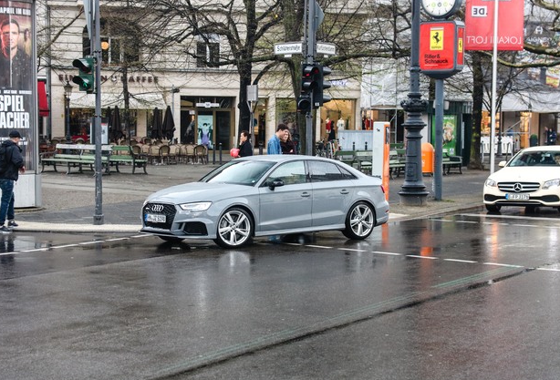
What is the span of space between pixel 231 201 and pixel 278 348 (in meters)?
6.65

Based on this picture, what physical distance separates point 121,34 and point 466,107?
665 inches

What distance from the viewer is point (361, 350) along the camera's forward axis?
24.1 ft

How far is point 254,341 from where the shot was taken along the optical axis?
301 inches

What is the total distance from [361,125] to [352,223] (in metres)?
39.4

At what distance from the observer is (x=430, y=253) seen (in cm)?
1363

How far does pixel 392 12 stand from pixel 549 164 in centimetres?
1021

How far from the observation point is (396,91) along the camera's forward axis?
45837 mm

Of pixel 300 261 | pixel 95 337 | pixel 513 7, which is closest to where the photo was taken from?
pixel 95 337

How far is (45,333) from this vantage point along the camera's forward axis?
312 inches

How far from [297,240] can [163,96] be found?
36439 mm

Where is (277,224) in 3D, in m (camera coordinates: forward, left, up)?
(14.55, 0.04, -0.55)

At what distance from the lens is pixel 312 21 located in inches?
775

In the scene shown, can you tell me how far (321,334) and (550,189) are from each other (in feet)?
43.9

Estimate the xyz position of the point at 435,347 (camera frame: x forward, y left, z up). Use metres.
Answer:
(7.47, -1.27, -1.29)

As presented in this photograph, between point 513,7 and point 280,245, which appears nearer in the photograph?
point 280,245

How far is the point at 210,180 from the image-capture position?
49.2 feet

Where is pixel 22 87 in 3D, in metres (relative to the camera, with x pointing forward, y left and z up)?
(19.26, 5.43, 2.15)

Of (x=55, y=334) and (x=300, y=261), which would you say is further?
(x=300, y=261)

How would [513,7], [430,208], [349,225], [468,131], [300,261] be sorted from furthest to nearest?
[468,131] → [513,7] → [430,208] → [349,225] → [300,261]

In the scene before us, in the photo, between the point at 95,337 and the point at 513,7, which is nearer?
the point at 95,337

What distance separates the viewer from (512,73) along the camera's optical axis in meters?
41.5

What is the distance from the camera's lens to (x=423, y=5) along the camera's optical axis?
74.5 ft
